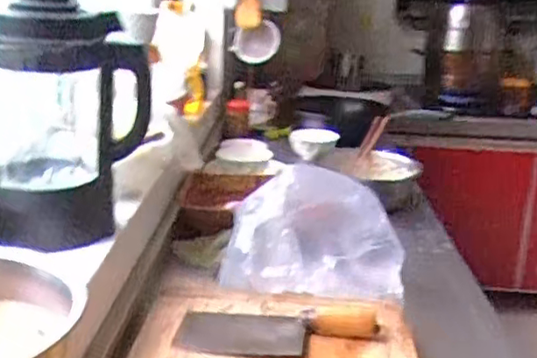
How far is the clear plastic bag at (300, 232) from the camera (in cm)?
84.5
